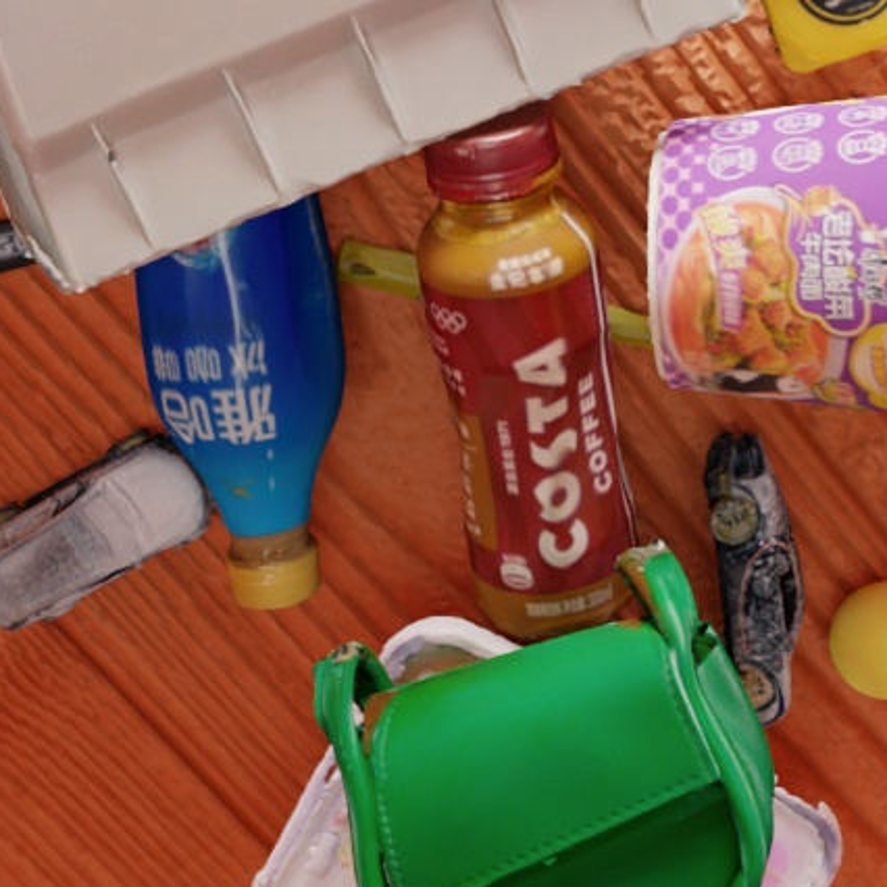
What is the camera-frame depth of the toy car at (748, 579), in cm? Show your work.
Edge pixels: (737, 432), (776, 722)
Actual size across the view ~ 10.0 cm
Size in the image = sqrt((776 - 737)**2 + (722 - 432)**2) = 293 px
Focal length ~ 1910 px
Distance = focal length * actual size / size in the image = 1910 * 10.0 / 293 = 65.2 cm
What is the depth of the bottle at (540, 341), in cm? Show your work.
Edge pixels: (482, 124), (570, 632)
Actual size across the view ~ 16.4 cm
Size in the image = sqrt((570 - 482)**2 + (632 - 124)**2) = 516 px
Distance = focal length * actual size / size in the image = 1910 * 16.4 / 516 = 60.7 cm
